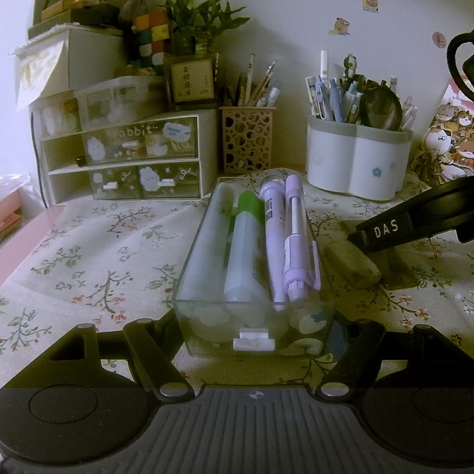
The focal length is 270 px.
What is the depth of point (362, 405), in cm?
5.2
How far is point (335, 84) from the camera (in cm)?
24.9
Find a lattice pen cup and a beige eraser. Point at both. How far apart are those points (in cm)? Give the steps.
Lattice pen cup: at (247, 127), depth ≈ 34.5 cm
Beige eraser: at (358, 270), depth ≈ 18.7 cm
Gap in the image plane ≈ 19.8 cm
Depth gap = 34.5 − 18.7 = 15.8 cm
Total distance = √(gap in the image plane² + depth gap²) = √(19.8² + 15.8²) = 25.3 cm
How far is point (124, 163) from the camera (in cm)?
27.5
